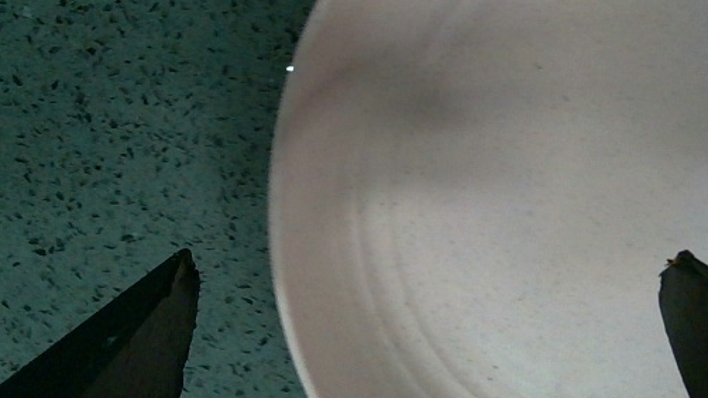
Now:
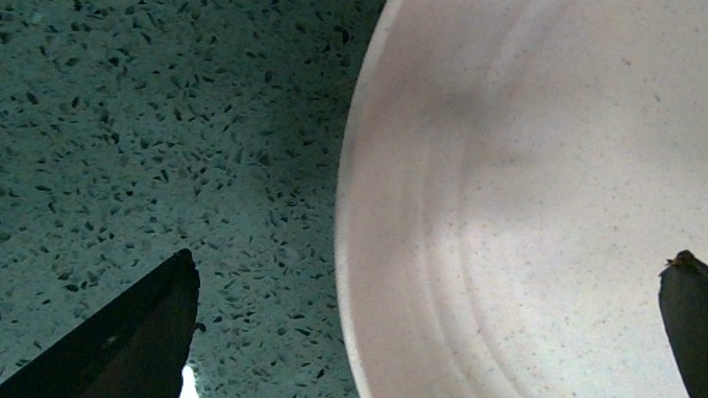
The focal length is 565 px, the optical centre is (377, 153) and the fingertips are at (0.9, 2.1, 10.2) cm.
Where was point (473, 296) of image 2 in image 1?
[402, 271]
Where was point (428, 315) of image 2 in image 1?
[359, 286]
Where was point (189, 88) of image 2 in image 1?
[156, 76]
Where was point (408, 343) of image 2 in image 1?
[341, 310]
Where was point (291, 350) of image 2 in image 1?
[237, 318]
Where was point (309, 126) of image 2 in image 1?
[260, 114]
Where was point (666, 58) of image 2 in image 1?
[573, 64]
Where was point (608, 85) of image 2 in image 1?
[522, 85]
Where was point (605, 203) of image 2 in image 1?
[521, 190]
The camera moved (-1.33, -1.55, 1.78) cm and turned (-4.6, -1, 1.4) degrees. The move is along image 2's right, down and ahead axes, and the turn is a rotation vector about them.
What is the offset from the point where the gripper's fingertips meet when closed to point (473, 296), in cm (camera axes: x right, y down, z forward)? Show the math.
Match in image 1: (402, 271)
Lens distortion: small
With the camera's turn undone = (402, 271) rotated by (4.6, 1, -1.4) degrees = (414, 224)
Parallax in y = 224 - 296 = -72 px
Pixels from centre = 224 - 153 = 71 px
Depth = (focal length * move down - pixels from centre * move ahead) / parallax = (565 * (-1.55) - 71 * 1.78) / (-72) = (-875.75 - 126.38) / (-72) = -1002.13 / (-72) = 13.9 cm
Right of the camera = (x - centre x) * depth / focal length = (473 - 377) * 13.9 / 565 = 2.4 cm
Down from the camera = (y - centre y) * depth / focal length = (296 - 153) * 13.9 / 565 = 3.5 cm
From the fingertips = (right, down, depth) - fingertips = (2.4, 3.5, 13.9) - (0.9, 2.1, 10.2) = (1.5, 1.4, 3.7) cm
If I closed now, would that point be between the fingertips? no
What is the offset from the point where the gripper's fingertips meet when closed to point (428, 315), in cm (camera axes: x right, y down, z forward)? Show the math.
Match in image 1: (359, 286)
Lens distortion: small
With the camera's turn undone = (359, 286) rotated by (4.6, 1, -1.4) degrees = (372, 239)
Parallax in y = 239 - 315 = -76 px
Pixels from centre = 239 - 153 = 86 px
Depth = (focal length * move down - pixels from centre * move ahead) / parallax = (565 * (-1.55) - 86 * 1.78) / (-76) = (-875.75 - 153.08) / (-76) = -1028.83 / (-76) = 13.5 cm
Right of the camera = (x - centre x) * depth / focal length = (428 - 377) * 13.5 / 565 = 1.2 cm
Down from the camera = (y - centre y) * depth / focal length = (315 - 153) * 13.5 / 565 = 3.9 cm
From the fingertips = (right, down, depth) - fingertips = (1.2, 3.9, 13.5) - (0.9, 2.1, 10.2) = (0.3, 1.8, 3.3) cm
If I closed now, would that point be between the fingertips? no
